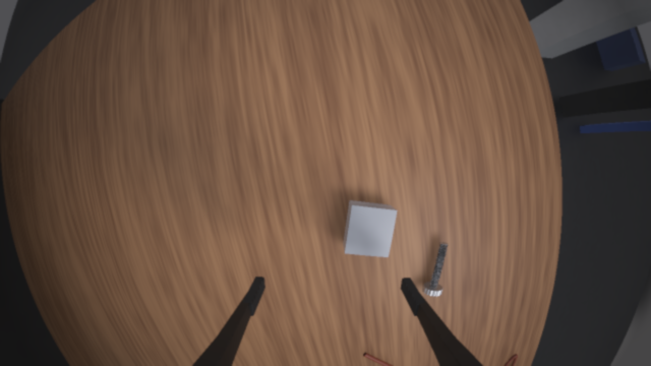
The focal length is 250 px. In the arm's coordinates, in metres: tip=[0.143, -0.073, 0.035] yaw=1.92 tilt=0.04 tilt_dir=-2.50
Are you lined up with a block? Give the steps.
Block: at (369, 229)
Going straight down, the gripper lands at: (332, 253)
Error right in the picture ≈ 0.027 m
Error up in the picture ≈ 0.028 m
Picture right, in the arm's axes = (cos(yaw), sin(yaw)) = (cos(1.92), sin(1.92)) = (-0.342, 0.940)
Picture up, in the arm's axes = (-sin(yaw), cos(yaw)) = (-0.940, -0.342)
Move = error right × picture right + error up × picture up = 0.027 × (-0.342, 0.940) + 0.028 × (-0.940, -0.342) = (-0.036, 0.016) m
Target = tip + move = (0.143, -0.073) + (-0.036, 0.016) = (0.107, -0.057) m
Length of the move = √((-0.036)² + 0.016²) = 0.039 m
Lined up (within 0.02 m)? 0.039 ≥ 0.02, so no
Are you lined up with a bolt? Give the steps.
Bolt: at (432, 285)
Going straight down, the gripper lands at: (332, 253)
Error right in the picture ≈ 0.092 m
Error up in the picture ≈ -0.029 m
Picture right, in the arm's axes = (cos(yaw), sin(yaw)) = (cos(1.92), sin(1.92)) = (-0.342, 0.940)
Picture up, in the arm's axes = (-sin(yaw), cos(yaw)) = (-0.940, -0.342)
Move = error right × picture right + error up × picture up = 0.092 × (-0.342, 0.940) + (-0.029) × (-0.940, -0.342) = (-0.004, 0.096) m
Target = tip + move = (0.143, -0.073) + (-0.004, 0.096) = (0.139, 0.023) m
Length of the move = √((-0.004)² + 0.096²) = 0.096 m
Lined up (within 0.02 m)? 0.096 ≥ 0.02, so no
